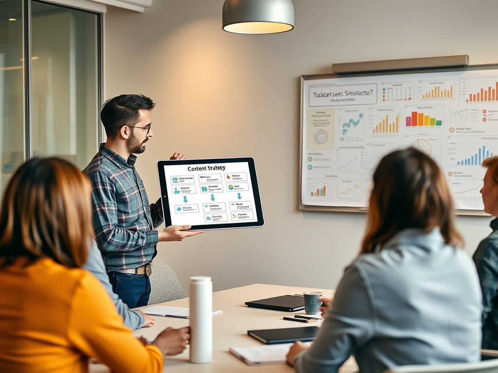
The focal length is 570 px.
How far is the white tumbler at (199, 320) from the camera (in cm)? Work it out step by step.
Edge pixels: (201, 276), (200, 363)
Physical size ≈ 26.3 cm
Apparent size = √((201 − 200)² + (363 − 276)²) = 87 px
Distance from the camera = focal length × physical size ÷ apparent size = 570 × 26.3 ÷ 87 = 172.3 cm
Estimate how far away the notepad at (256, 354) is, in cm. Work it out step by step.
Edge pixels: (229, 349), (291, 345)
Physical size ≈ 19.7 cm
Apparent size = √((291 − 229)² + (349 − 345)²) = 62 px
Distance from the camera = focal length × physical size ÷ apparent size = 570 × 19.7 ÷ 62 = 181.1 cm
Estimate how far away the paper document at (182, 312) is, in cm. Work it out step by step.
Edge pixels: (144, 308), (219, 313)
Physical size ≈ 32.3 cm
Apparent size = √((219 − 144)² + (313 − 308)²) = 75 px
Distance from the camera = focal length × physical size ÷ apparent size = 570 × 32.3 ÷ 75 = 245.5 cm
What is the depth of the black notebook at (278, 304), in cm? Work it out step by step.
Edge pixels: (245, 303), (304, 303)
Physical size ≈ 26.9 cm
Apparent size = 304 − 245 = 59 px
Distance from the camera = focal length × physical size ÷ apparent size = 570 × 26.9 ÷ 59 = 259.9 cm
